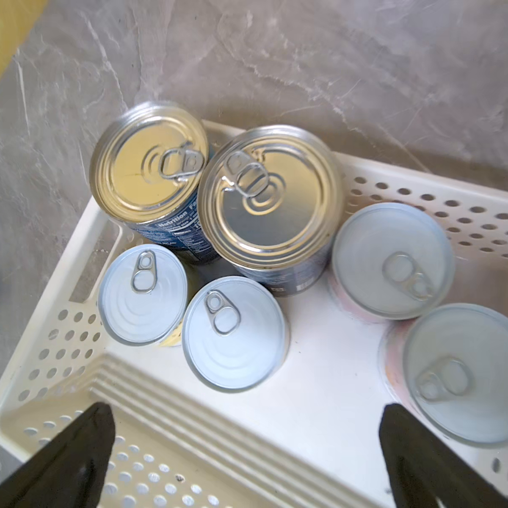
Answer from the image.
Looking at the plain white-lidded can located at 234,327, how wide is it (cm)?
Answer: approx. 7.5 cm
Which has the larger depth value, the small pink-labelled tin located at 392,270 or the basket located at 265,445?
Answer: the basket
